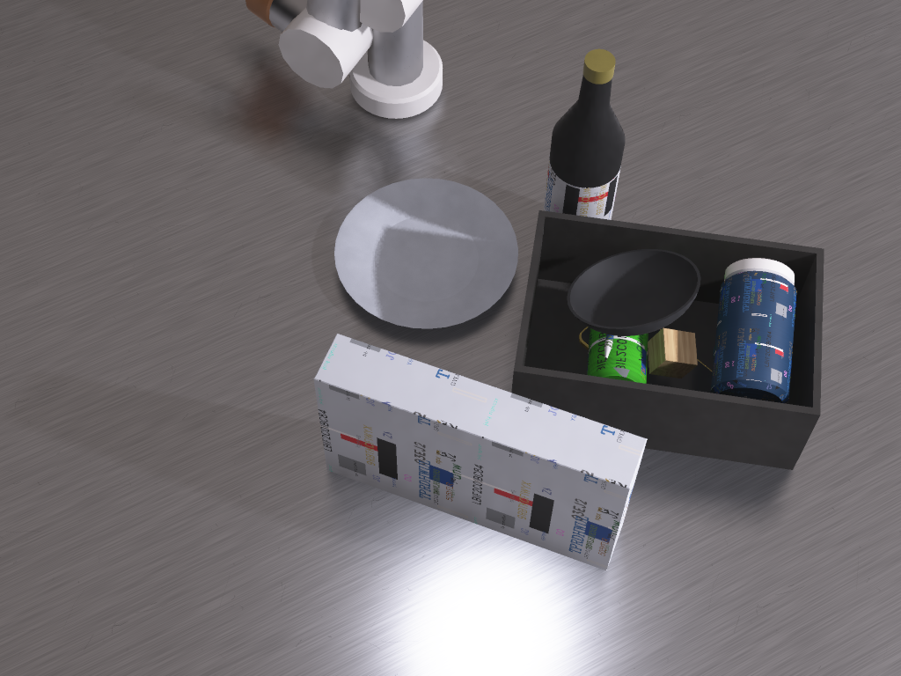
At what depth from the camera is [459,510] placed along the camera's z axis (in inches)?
54.77

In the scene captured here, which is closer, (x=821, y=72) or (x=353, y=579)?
(x=353, y=579)

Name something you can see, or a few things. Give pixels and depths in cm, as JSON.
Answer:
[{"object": "plate", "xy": [426, 253], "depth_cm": 157.5}, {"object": "box", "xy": [476, 451], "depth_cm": 126.9}]

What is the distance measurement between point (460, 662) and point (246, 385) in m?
0.381

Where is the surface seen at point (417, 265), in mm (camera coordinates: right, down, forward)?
(-37, -82, 1566)

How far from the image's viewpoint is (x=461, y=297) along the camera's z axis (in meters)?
1.539

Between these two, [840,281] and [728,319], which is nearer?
[728,319]

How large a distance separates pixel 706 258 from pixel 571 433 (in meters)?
0.332

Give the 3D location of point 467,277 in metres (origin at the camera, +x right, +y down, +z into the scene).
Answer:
(0.019, -0.068, 1.558)

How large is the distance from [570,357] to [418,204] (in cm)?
26.3

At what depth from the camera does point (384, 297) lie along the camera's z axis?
60.49 inches

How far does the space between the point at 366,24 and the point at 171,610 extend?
68.4 cm

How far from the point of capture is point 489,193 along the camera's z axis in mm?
1626

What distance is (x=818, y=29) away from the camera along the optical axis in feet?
5.806

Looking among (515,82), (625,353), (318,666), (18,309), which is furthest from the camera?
(515,82)

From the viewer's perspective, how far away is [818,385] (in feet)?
4.448

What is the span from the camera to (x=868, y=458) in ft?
4.754

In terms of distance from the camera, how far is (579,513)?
1.295 m
